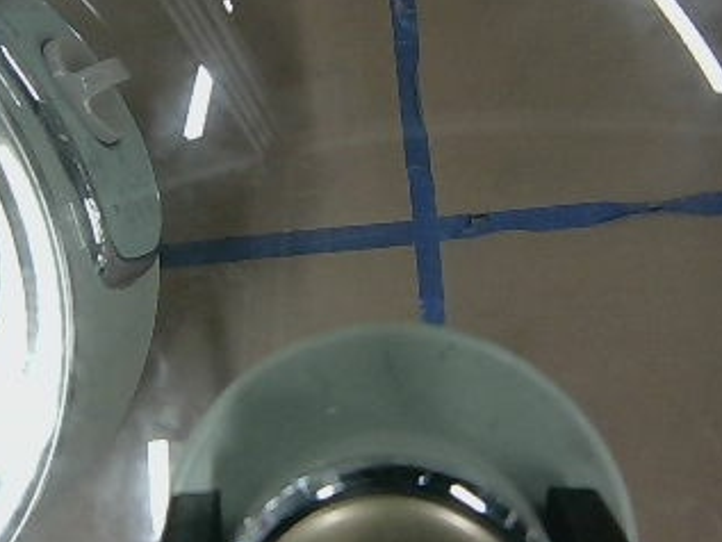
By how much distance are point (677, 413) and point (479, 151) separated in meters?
0.135

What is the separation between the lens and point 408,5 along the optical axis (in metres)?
0.409

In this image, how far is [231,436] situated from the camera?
0.165 metres

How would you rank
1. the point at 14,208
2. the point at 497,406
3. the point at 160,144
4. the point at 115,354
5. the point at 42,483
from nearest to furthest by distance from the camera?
1. the point at 497,406
2. the point at 14,208
3. the point at 42,483
4. the point at 115,354
5. the point at 160,144

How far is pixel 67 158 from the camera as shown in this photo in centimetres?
30.8

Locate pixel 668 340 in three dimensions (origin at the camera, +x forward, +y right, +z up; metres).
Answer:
(0.442, 0.124, -0.028)

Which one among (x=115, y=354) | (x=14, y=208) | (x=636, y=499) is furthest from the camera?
(x=636, y=499)

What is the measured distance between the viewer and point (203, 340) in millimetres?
439

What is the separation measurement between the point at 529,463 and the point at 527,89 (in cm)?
28.3

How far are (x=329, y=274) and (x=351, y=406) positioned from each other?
272 mm

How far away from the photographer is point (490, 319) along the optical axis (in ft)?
1.441

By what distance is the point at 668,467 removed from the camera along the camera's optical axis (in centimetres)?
45.2

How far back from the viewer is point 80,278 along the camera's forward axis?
316mm

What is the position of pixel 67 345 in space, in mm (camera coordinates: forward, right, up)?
(315, -88, -22)

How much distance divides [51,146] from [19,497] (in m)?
0.103

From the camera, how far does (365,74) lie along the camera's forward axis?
41.7 cm

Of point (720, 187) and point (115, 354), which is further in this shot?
point (720, 187)

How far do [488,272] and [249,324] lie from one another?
10.0cm

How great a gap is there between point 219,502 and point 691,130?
1.052ft

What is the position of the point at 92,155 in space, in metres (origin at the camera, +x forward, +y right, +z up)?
(0.323, -0.083, 0.035)

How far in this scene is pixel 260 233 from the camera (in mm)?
432

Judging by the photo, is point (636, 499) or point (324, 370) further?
point (636, 499)

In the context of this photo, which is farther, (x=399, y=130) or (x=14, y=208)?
(x=399, y=130)
